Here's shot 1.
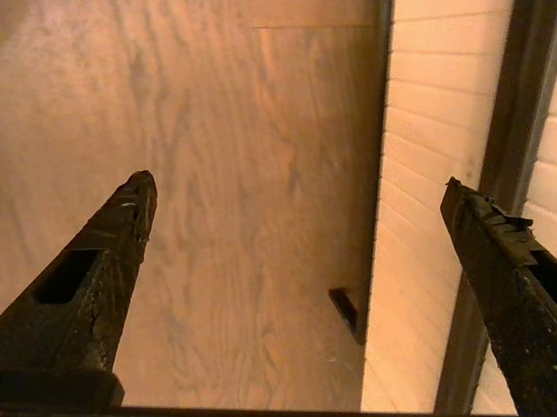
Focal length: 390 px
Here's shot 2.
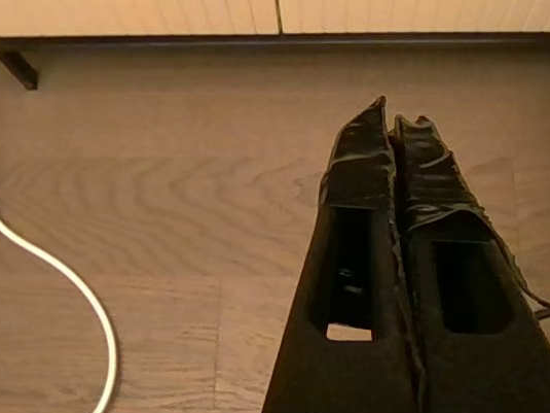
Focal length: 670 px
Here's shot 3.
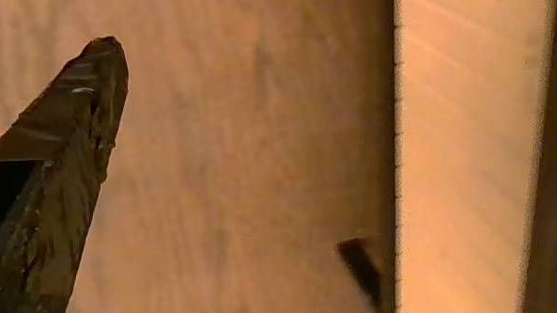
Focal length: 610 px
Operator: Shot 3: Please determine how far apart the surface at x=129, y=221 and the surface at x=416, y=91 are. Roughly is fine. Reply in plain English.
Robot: Straight-line distance, the surface at x=129, y=221 to the surface at x=416, y=91: 25 centimetres.
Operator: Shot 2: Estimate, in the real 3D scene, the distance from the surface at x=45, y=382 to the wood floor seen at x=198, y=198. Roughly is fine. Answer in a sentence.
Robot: The distance from the surface at x=45, y=382 to the wood floor seen at x=198, y=198 is 24 centimetres.
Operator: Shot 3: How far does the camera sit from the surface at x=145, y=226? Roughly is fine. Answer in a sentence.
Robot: From the look of it, the surface at x=145, y=226 is 46 centimetres from the camera.
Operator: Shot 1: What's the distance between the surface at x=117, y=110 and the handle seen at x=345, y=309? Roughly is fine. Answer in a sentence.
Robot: A straight line from the surface at x=117, y=110 to the handle seen at x=345, y=309 would be 36 centimetres long.
